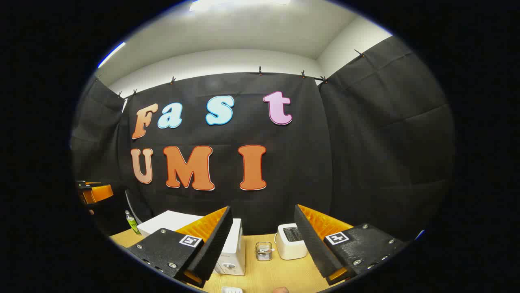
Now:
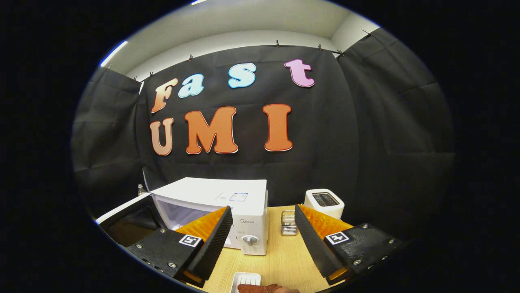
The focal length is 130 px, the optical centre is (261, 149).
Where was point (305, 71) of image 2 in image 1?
[284, 105]
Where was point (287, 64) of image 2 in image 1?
[266, 97]
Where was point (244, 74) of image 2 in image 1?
[222, 109]
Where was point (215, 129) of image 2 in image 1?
[192, 167]
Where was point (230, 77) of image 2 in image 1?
[208, 112]
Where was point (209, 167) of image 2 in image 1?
[188, 200]
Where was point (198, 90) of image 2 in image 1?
[176, 123]
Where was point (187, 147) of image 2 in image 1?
[167, 180]
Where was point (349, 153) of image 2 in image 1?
[323, 188]
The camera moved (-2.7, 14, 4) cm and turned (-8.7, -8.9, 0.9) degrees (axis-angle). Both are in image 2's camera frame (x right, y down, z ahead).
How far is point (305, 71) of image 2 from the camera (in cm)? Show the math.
Same point in image 1: (284, 105)
Lens distortion: too large to triangulate
Depth ≈ 68.7 cm
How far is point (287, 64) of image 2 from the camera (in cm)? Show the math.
Same point in image 1: (266, 97)
Lens distortion: too large to triangulate
Depth ≈ 68.0 cm
